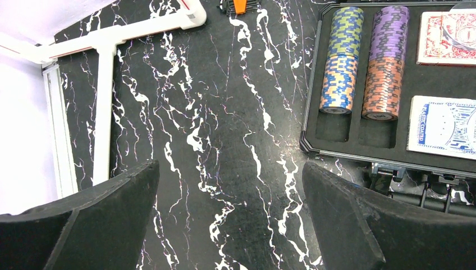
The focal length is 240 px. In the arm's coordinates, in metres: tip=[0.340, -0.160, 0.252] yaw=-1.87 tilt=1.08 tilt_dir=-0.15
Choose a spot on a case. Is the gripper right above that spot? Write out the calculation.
Case: pixel (346, 136)
Going straight down, the gripper lands at: (270, 175)
Error right in the image ~ 0.102 m
Error up in the image ~ 0.047 m
Image right, in the arm's axes = (cos(yaw), sin(yaw)) = (cos(-1.87), sin(-1.87)) = (-0.295, -0.956)
Image up, in the arm's axes = (-sin(yaw), cos(yaw)) = (0.956, -0.295)
Move = error right * image right + error up * image up = 0.102 * (-0.295, -0.956) + 0.047 * (0.956, -0.295) = (0.015, -0.111) m
Target = tip + move = (0.340, -0.160) + (0.015, -0.111) = (0.355, -0.271) m
Distance to move = sqrt(0.015**2 + (-0.111)**2) = 0.112 m
Lined up (within 0.02 m)? 0.112 >= 0.02, so no
